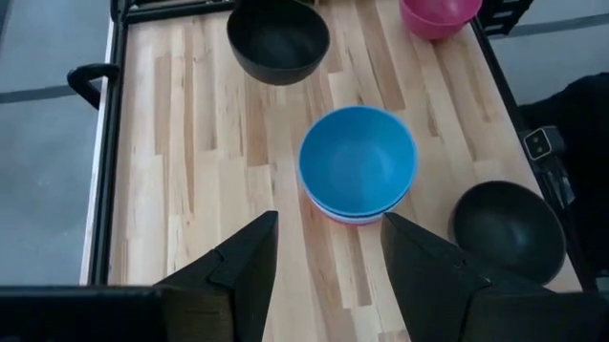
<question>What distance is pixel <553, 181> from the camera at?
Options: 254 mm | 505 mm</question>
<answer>505 mm</answer>
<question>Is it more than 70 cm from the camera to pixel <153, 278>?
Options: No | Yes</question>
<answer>No</answer>
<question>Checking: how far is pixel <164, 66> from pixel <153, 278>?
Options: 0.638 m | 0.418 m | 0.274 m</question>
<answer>0.418 m</answer>
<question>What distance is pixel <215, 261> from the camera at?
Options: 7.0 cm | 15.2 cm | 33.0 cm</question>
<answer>7.0 cm</answer>
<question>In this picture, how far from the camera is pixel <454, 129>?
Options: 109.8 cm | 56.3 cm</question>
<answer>56.3 cm</answer>
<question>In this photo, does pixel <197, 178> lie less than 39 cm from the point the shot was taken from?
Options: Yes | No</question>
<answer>No</answer>
